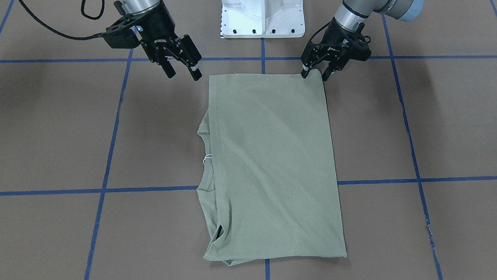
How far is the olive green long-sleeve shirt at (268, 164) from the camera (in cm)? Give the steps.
Edges: (261, 71), (274, 258)
True size ~ 51.3 cm
Size in the image = sqrt((274 - 261)**2 + (258 - 71)**2) = 187 px
Focal length ~ 330 px
Depth = focal length * true size / size in the image = 330 * 51.3 / 187 = 90.5 cm
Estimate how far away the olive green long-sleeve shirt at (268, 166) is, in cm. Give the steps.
Edges: (200, 171), (335, 161)
True size ~ 35.0 cm
Size in the image = sqrt((335 - 200)**2 + (171 - 161)**2) = 135 px
Depth = focal length * true size / size in the image = 330 * 35.0 / 135 = 85.6 cm
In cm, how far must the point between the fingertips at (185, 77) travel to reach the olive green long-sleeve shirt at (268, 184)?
32.4
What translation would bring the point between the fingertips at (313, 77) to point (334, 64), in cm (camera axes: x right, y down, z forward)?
5.5, -3.0, -4.1
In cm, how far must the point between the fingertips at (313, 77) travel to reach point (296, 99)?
8.8
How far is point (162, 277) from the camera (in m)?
0.734
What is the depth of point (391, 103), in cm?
95.6
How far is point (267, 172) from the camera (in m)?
0.829
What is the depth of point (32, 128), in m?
0.871
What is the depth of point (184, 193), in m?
0.815
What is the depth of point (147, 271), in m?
0.741
